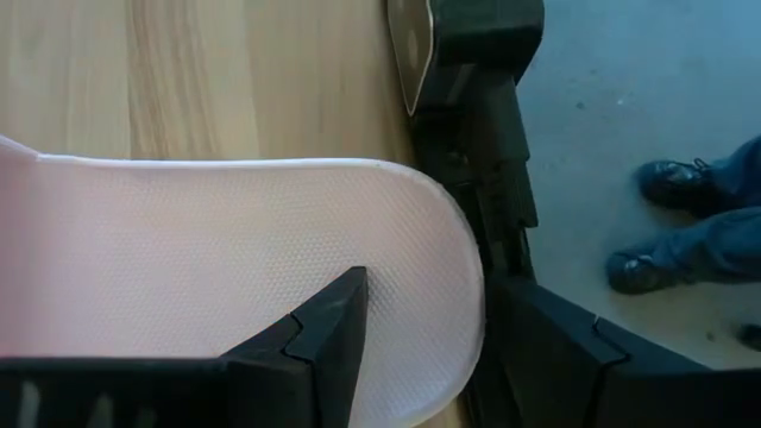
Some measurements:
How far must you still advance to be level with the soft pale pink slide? 16 mm.
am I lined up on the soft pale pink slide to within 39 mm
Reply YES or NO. NO.
